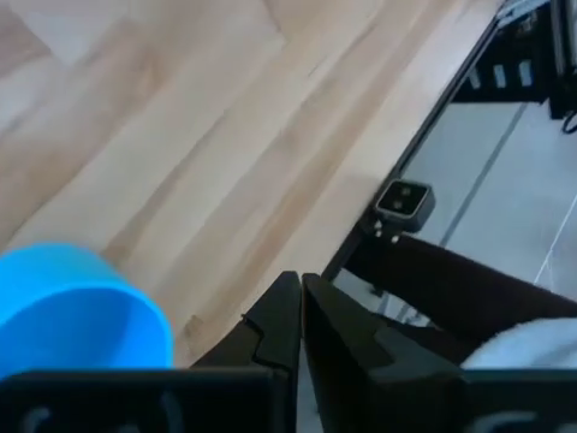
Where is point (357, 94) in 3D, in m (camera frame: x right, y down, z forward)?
(0.066, -0.119, 0.384)

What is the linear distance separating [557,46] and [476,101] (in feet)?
0.52

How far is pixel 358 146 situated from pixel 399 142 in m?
0.07

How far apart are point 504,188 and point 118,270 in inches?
119.61

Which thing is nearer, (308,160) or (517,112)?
(308,160)

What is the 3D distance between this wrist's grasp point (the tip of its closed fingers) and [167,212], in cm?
19.5

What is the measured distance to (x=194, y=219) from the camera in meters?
0.29

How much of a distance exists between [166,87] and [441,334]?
67.3 centimetres

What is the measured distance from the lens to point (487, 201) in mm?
2677

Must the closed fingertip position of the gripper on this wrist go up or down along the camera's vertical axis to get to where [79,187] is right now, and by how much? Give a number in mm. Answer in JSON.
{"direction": "up", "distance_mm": 39}

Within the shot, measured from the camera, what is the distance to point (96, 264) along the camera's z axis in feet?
0.70

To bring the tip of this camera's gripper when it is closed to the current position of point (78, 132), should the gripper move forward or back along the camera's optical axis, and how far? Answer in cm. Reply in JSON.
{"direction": "forward", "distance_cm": 12.0}

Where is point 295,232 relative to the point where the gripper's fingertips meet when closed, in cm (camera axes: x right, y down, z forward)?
(0.2, -0.5, 25.9)

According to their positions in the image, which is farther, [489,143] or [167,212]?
[489,143]

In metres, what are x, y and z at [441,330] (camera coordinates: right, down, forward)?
(0.287, 0.214, 0.744)

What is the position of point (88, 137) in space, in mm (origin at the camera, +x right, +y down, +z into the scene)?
(-124, -49, 234)

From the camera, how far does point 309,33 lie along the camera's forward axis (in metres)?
0.33

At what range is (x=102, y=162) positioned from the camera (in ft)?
0.80

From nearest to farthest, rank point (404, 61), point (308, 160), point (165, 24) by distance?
point (165, 24), point (308, 160), point (404, 61)

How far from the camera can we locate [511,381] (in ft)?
0.12

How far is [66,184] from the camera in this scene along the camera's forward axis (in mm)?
231

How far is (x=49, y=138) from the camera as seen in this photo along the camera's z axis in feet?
0.72

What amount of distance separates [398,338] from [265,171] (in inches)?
10.66

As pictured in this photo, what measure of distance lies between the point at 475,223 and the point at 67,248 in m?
2.77

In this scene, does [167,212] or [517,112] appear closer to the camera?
[167,212]

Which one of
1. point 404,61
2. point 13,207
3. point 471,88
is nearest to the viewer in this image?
point 13,207

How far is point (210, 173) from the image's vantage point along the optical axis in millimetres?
297
